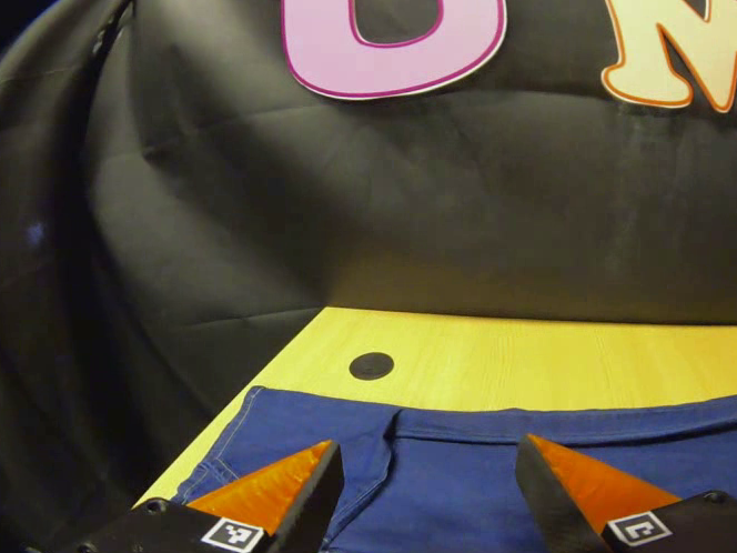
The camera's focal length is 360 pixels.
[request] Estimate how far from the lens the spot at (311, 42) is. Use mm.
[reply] That's 342 mm.
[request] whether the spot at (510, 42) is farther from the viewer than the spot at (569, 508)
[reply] yep
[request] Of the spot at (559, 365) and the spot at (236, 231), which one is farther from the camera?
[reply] The spot at (236, 231) is deeper.
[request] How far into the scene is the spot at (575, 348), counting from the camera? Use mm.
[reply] It's about 372 mm away.
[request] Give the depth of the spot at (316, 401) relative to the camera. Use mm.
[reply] About 350 mm from the camera.
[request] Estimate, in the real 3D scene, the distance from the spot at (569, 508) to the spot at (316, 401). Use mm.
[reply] Just about 313 mm.
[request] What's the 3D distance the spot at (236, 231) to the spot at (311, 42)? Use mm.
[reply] That's roughly 338 mm.
